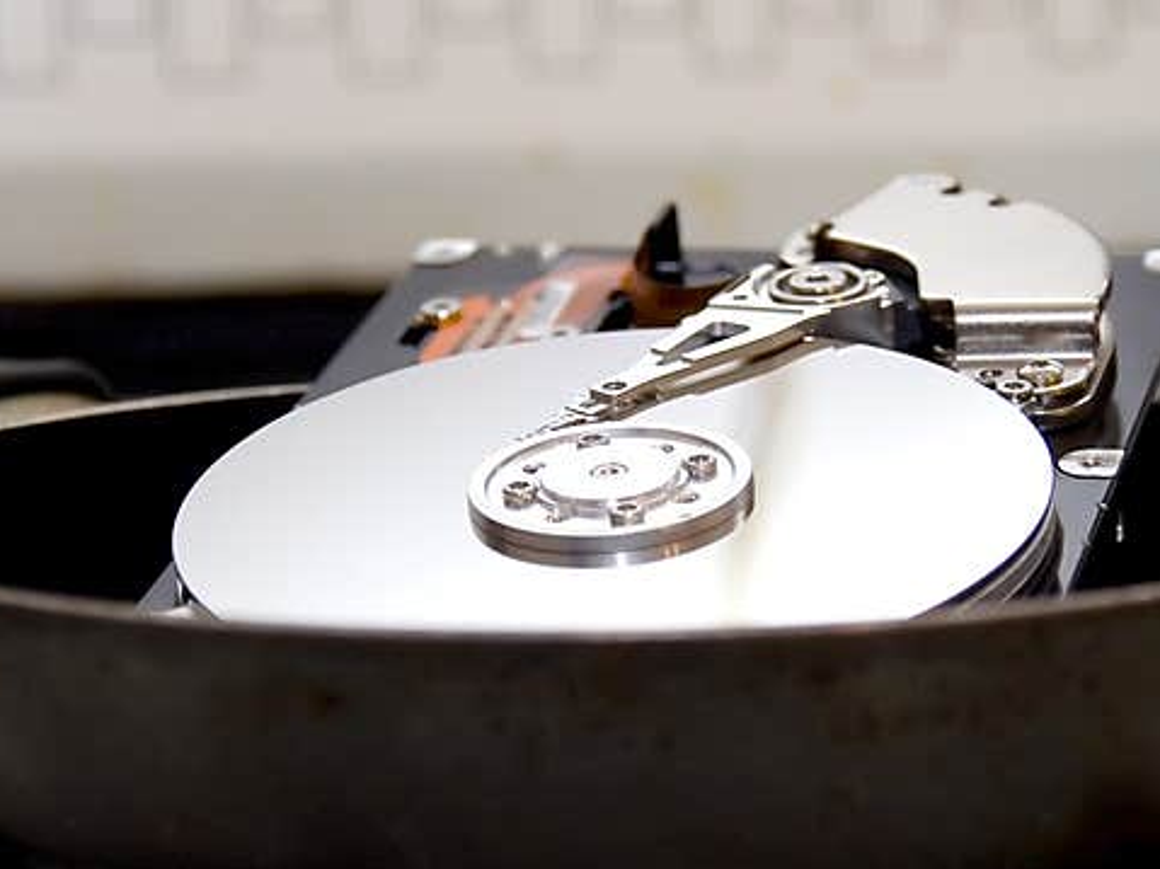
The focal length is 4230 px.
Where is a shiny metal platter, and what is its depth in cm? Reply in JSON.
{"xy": [565, 528], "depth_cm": 46.0}
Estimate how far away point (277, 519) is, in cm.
47.8
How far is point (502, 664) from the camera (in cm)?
40.8
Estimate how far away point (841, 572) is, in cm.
45.2
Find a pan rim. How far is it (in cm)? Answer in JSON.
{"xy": [580, 640], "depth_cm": 40.6}
